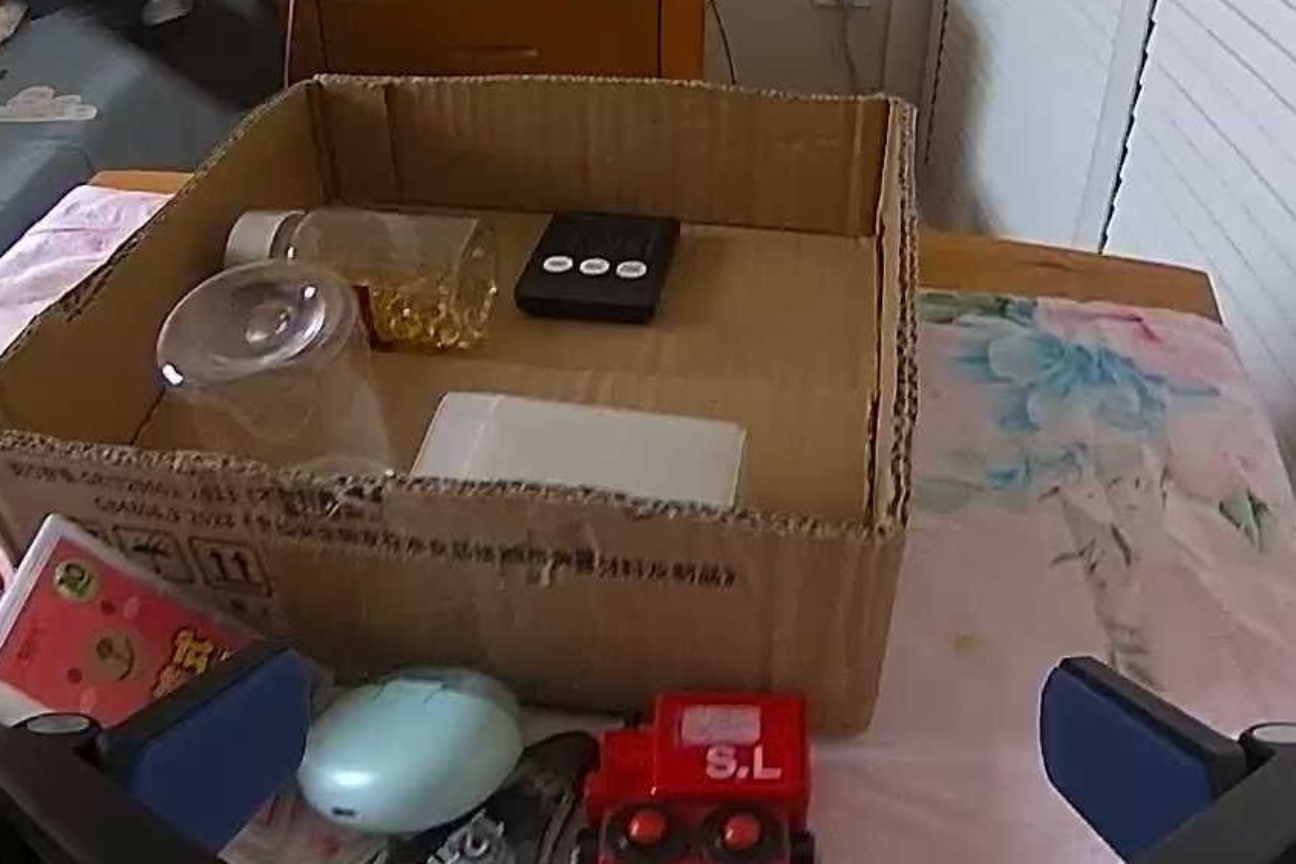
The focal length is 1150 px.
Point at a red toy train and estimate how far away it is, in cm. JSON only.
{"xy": [711, 801], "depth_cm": 24.3}
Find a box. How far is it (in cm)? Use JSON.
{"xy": [566, 572], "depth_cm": 25.3}
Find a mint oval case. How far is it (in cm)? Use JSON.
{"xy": [412, 748], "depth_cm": 24.4}
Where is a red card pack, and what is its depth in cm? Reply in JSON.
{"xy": [106, 633], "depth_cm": 25.3}
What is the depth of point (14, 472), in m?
0.27
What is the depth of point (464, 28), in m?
1.17
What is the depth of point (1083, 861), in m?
0.25
